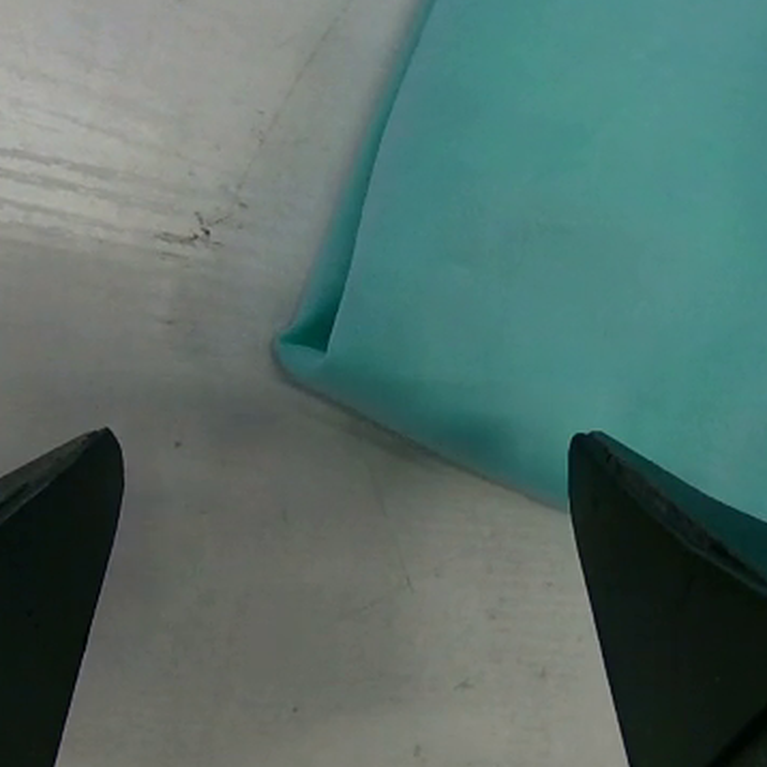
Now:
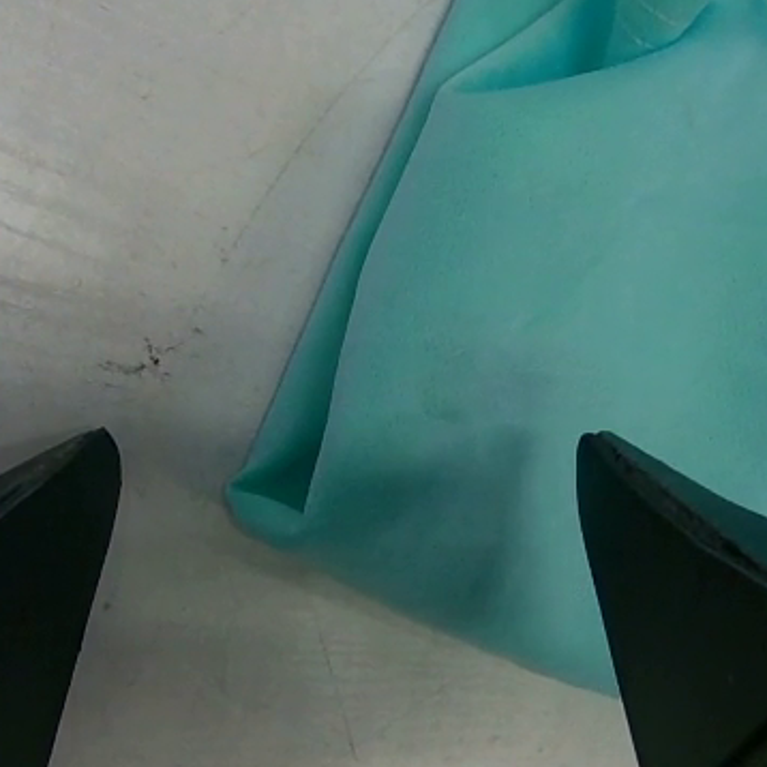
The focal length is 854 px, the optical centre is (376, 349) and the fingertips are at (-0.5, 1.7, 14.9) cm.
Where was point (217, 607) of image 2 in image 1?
[274, 451]
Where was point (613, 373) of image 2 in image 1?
[634, 225]
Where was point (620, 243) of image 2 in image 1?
[633, 97]
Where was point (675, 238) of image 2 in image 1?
[694, 90]
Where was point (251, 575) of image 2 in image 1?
[305, 420]
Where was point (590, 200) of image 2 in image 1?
[598, 56]
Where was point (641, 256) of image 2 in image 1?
[658, 109]
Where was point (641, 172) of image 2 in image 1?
[651, 26]
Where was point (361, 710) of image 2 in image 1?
[414, 548]
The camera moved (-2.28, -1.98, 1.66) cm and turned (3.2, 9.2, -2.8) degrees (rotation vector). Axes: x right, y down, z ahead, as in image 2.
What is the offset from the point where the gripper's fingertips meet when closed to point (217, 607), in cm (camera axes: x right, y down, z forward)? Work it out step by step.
Same point in image 1: (274, 451)
Lens distortion: small
Corrected for the turn = (274, 451) rotated by (-3.2, -9.2, 2.8) degrees = (123, 495)
Shift in y = 495 - 607 = -112 px
Pixels from centre = 495 - 349 = 146 px
Depth = (focal length * move down - pixels from centre * move ahead) / shift = (854 * (-1.98) - 146 * 1.66) / (-112) = (-1690.92 - 242.36) / (-112) = -1933.28 / (-112) = 17.3 cm
Right of the camera = (x - centre x) * depth / focal length = (217 - 376) * 17.3 / 854 = -3.2 cm
Down from the camera = (y - centre y) * depth / focal length = (607 - 349) * 17.3 / 854 = 5.2 cm
From the fingertips = (right, down, depth) - fingertips = (-3.2, 5.2, 17.3) - (-0.5, 1.7, 14.9) = (-2.7, 3.5, 2.4) cm
Between the fingers? no
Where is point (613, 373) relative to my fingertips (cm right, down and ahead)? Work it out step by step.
Same point in image 1: (634, 225)
Lens distortion: small
Corrected for the turn = (634, 225) rotated by (-3.2, -9.2, 2.8) degrees = (493, 286)
Shift in x = 493 - 613 = -120 px
Pixels from centre = 493 - 376 = 117 px
Depth = (focal length * move right - pixels from centre * move ahead) / shift = (854 * (-2.28) - 117 * 1.66) / (-120) = (-1947.12 - 194.22) / (-120) = -2141.34 / (-120) = 17.8 cm
Right of the camera = (x - centre x) * depth / focal length = (613 - 376) * 17.8 / 854 = 4.9 cm
Down from the camera = (y - centre y) * depth / focal length = (373 - 349) * 17.8 / 854 = 0.5 cm
From the fingertips = (right, down, depth) - fingertips = (4.9, 0.5, 17.8) - (-0.5, 1.7, 14.9) = (5.4, -1.2, 2.9) cm
Between the fingers? no
